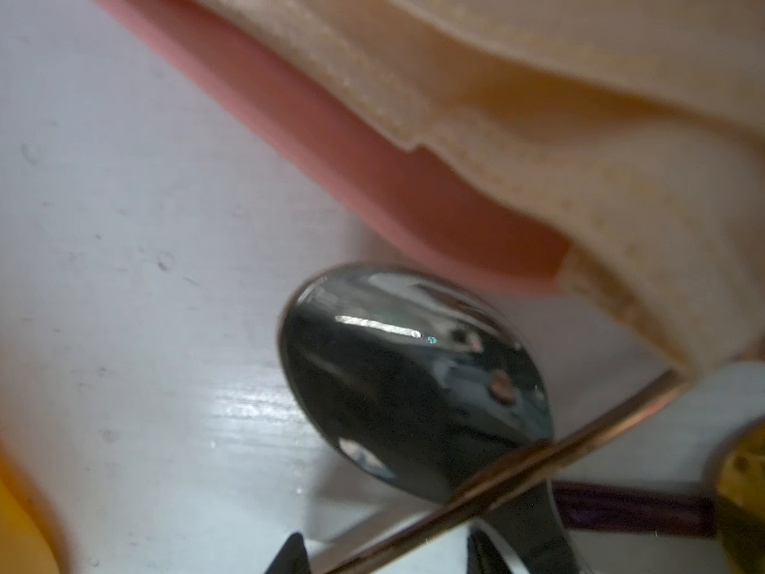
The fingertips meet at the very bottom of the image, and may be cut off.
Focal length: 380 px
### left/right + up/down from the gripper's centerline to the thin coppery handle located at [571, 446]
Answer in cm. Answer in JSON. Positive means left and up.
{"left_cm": -3.9, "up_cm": 3.4}

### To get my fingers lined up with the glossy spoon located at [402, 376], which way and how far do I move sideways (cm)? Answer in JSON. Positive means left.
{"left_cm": -0.4}

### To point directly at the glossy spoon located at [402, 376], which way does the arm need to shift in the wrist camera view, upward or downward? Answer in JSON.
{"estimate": "up"}

